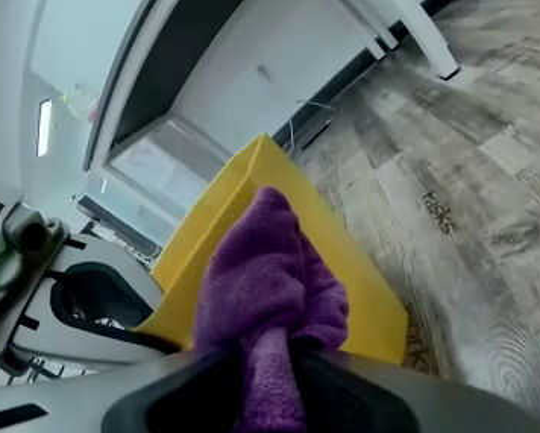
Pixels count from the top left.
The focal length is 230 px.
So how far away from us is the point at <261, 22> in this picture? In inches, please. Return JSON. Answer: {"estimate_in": 40.4}
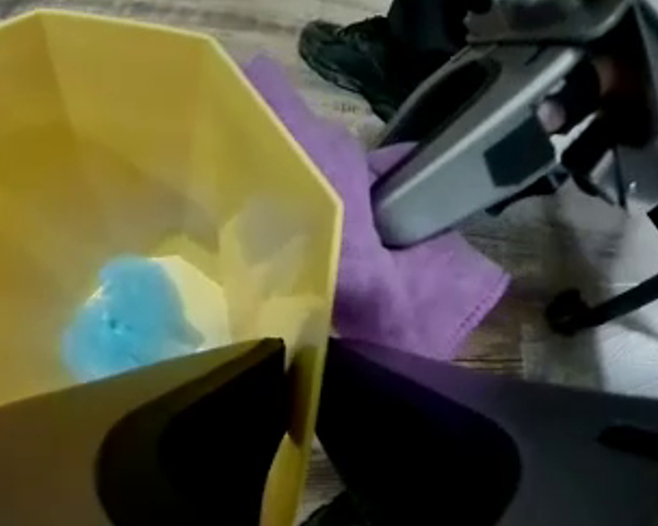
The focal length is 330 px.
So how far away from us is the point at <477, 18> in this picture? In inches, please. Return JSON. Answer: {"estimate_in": 4.9}
